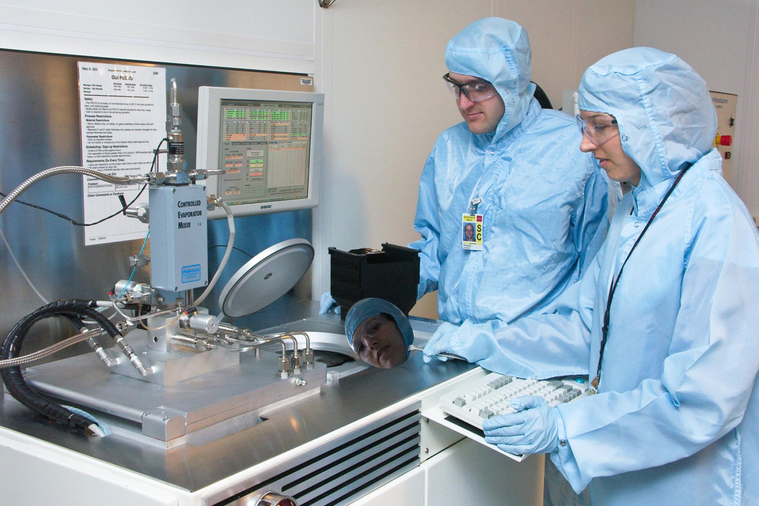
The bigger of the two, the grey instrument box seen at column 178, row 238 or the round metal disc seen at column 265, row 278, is the round metal disc.
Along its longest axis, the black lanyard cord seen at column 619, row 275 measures 0.5 meters.
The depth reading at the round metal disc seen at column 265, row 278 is 2.2 meters.
